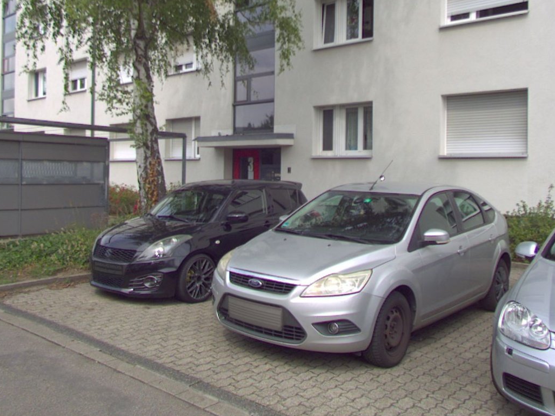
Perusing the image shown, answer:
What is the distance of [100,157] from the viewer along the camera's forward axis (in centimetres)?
1307

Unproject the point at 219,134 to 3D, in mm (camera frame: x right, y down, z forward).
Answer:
(-1731, -2150, 15943)

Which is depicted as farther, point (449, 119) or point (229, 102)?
point (229, 102)

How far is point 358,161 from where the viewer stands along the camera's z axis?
13.1 m

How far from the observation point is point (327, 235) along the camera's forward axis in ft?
17.0

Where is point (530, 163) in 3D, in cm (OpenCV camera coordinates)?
(488, -86, 1068)

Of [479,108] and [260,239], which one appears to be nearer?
[260,239]

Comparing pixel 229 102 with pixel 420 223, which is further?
pixel 229 102

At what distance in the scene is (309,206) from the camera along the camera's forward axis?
6.01 m

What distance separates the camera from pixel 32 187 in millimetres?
11739

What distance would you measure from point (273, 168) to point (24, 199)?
6.60 m

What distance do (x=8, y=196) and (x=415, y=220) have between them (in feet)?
31.1

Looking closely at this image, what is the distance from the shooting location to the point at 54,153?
12.1 meters

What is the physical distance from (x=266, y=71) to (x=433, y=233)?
1328cm

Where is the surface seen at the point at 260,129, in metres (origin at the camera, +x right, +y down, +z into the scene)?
(-0.55, -2.47, 17.35)

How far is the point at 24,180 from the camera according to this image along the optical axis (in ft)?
38.0

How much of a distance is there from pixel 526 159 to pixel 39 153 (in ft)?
33.7

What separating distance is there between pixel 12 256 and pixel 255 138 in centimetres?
758

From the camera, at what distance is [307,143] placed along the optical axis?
14.0 meters

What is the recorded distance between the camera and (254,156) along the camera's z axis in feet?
51.4

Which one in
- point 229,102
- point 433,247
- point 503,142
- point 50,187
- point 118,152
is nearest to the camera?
point 433,247

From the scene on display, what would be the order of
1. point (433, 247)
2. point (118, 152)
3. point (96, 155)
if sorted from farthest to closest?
point (118, 152)
point (96, 155)
point (433, 247)

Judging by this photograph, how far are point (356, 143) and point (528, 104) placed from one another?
4.11 m
